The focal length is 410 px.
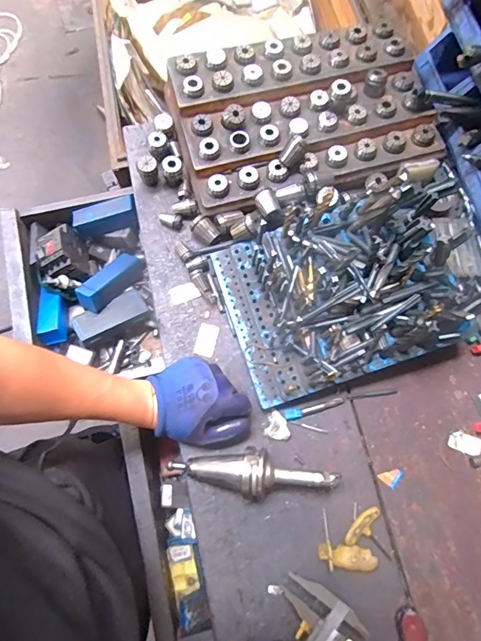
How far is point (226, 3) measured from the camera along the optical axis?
1180 mm

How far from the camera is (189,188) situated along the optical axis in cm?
60.5

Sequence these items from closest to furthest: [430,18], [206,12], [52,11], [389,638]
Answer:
[389,638] < [430,18] < [206,12] < [52,11]

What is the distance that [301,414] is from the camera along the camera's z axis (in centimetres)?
54.3

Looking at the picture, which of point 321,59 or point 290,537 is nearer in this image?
point 290,537

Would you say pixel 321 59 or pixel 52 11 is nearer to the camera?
pixel 321 59

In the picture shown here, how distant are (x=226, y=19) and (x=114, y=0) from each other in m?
0.282

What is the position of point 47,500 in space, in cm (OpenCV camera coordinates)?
(-17.8, 16.6, 37.4)

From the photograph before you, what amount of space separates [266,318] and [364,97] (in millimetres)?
374

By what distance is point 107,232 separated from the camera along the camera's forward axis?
0.694 m

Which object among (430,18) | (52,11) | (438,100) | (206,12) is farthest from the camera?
(52,11)

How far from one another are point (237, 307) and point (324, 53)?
15.98 inches

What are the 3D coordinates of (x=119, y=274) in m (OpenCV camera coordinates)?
(-0.204, -0.077, 0.684)

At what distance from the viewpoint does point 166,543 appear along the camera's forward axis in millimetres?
594

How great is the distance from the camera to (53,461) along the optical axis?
452 mm

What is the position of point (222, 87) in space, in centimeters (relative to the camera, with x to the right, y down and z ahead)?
(-2.5, -33.7, 58.6)

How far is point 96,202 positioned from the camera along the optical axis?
67.9 cm

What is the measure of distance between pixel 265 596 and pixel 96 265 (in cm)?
56.1

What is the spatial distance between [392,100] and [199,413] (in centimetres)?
52.5

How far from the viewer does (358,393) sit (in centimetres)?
55.3

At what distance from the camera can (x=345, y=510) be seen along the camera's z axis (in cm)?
52.2

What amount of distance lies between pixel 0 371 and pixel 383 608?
0.503 m

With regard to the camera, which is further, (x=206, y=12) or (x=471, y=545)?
(x=206, y=12)
